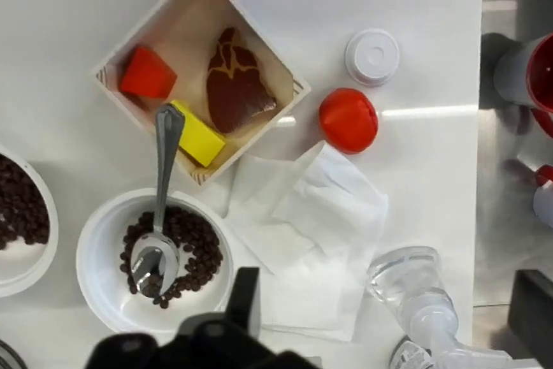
Which side of the image, left or right, is nearer to the spoon handle at (x=169, y=118)?
Answer: left
Is it false that the red block at (x=149, y=78) sits right of the photo's centre?
Answer: yes
Want the red block at (x=149, y=78) closer to the image centre? Push it from which side, right or left?
Answer: left
